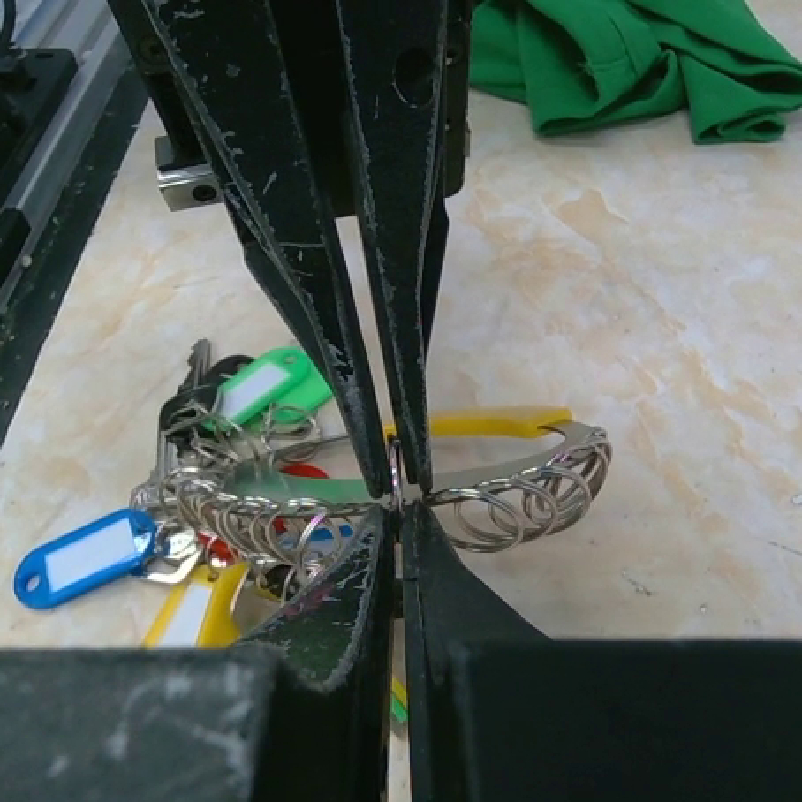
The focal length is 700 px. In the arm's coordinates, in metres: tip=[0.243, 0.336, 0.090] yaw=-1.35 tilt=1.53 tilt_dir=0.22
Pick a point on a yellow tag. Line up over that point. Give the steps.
Yellow tag: pixel (195, 619)
Spot straight below the gripper: (409, 653)
Error right in the picture: about -0.066 m
Error up in the picture: about 0.010 m
Picture right, in the arm's axes = (cos(yaw), sin(yaw)) = (cos(-1.35), sin(-1.35)) = (0.219, -0.976)
Picture up, in the arm's axes = (-sin(yaw), cos(yaw)) = (0.976, 0.219)
Move = error right * picture right + error up * picture up = -0.066 * (0.219, -0.976) + 0.010 * (0.976, 0.219) = (-0.005, 0.067) m
Target = tip + move = (0.243, 0.336) + (-0.005, 0.067) = (0.238, 0.403) m
Distance to move = sqrt((-0.005)^2 + 0.067^2) = 0.067 m
Lined up to begin with (within 0.02 m)? 0.067 >= 0.02, so no
